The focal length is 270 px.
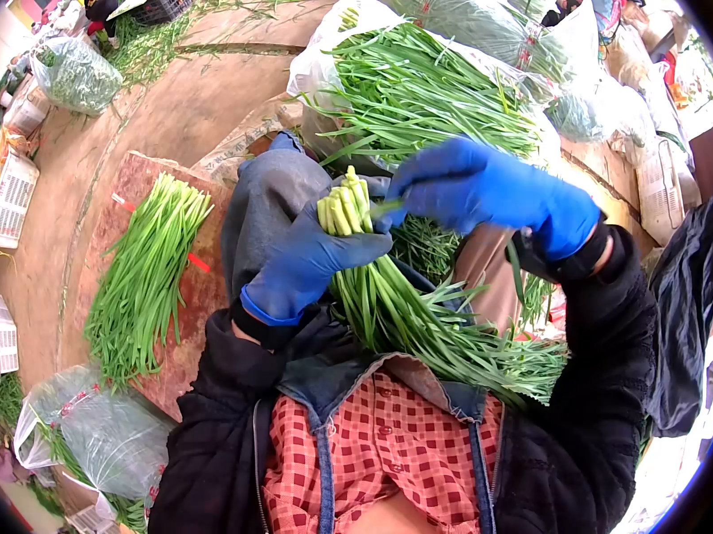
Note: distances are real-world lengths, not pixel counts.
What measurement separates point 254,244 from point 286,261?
11.6 centimetres

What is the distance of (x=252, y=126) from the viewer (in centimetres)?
78.3

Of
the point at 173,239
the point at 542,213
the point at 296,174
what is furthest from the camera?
the point at 173,239

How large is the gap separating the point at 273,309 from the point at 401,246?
473 millimetres

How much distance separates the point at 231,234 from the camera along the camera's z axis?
36.9 centimetres

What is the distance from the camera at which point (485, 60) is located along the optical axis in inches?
18.21

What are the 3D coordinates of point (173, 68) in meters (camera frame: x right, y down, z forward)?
(-0.853, -0.928, 0.811)

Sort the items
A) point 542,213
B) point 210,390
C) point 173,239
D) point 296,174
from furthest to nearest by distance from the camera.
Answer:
1. point 173,239
2. point 296,174
3. point 210,390
4. point 542,213

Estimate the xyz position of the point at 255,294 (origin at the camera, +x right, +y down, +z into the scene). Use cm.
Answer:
(-9.2, 2.6, 23.8)

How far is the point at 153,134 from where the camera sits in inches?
30.52

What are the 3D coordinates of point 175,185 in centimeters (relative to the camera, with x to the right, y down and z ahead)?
(-31.3, -13.9, 38.3)

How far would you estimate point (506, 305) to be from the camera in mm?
383

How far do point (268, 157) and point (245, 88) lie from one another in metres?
0.778

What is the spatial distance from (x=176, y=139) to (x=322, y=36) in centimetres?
73.2

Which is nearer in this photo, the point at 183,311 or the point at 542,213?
the point at 542,213

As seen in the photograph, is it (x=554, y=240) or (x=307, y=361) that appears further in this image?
(x=307, y=361)

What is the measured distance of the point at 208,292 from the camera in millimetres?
426

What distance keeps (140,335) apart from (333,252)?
432mm

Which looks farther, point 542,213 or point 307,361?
point 307,361

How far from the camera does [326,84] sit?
1.301ft

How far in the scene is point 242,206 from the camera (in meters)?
0.340

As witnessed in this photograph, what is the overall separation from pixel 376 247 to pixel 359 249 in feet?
0.048

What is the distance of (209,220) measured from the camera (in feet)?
1.414
